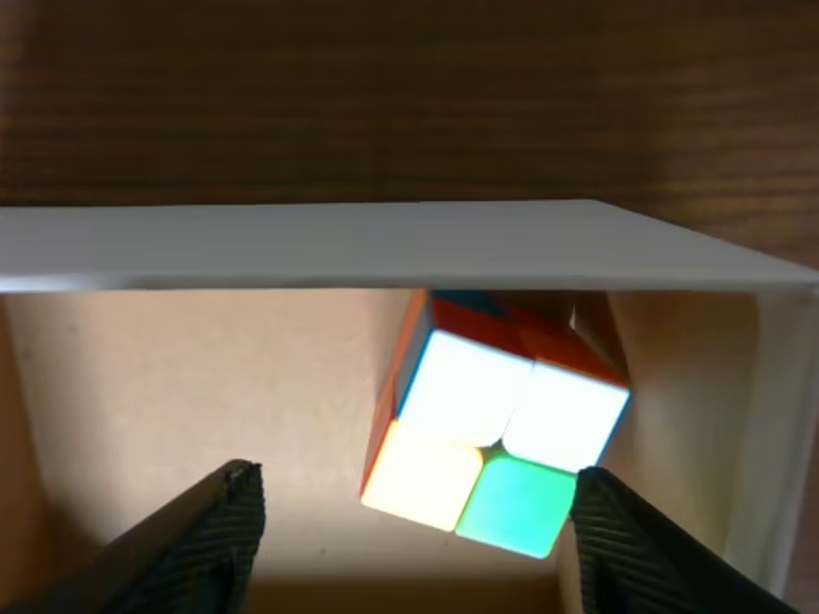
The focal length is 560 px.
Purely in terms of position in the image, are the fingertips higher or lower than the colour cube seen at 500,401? lower
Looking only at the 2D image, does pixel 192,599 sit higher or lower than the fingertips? lower
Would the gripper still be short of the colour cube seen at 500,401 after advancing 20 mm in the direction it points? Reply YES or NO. YES
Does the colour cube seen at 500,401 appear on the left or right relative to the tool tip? right
